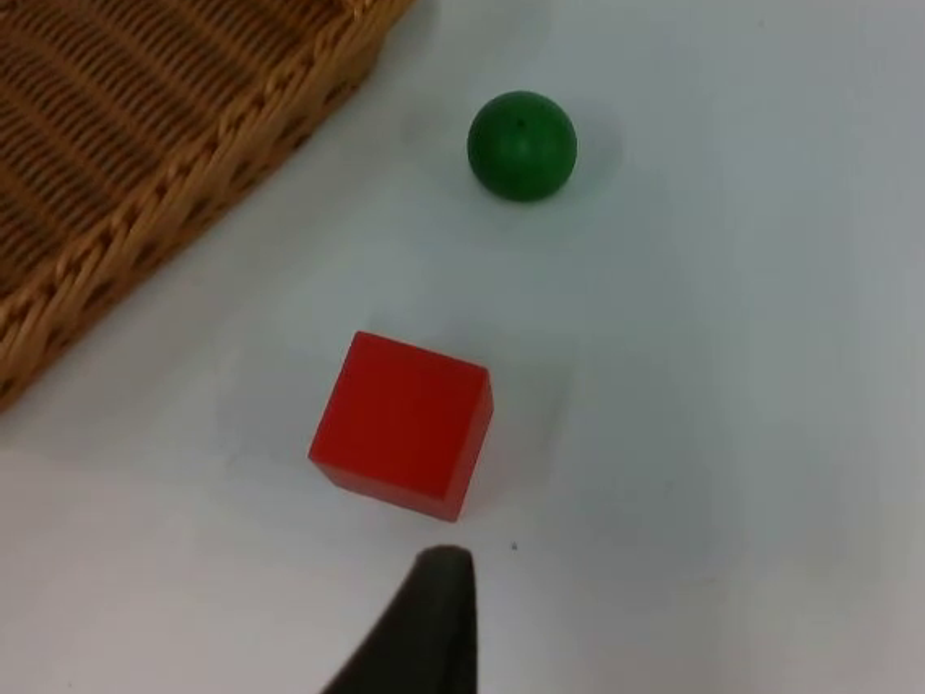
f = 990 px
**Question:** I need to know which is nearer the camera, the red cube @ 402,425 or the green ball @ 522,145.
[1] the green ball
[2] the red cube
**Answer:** [2]

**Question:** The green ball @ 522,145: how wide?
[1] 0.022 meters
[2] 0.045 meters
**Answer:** [2]

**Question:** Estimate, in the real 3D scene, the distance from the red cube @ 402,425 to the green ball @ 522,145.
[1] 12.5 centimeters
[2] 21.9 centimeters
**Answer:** [1]

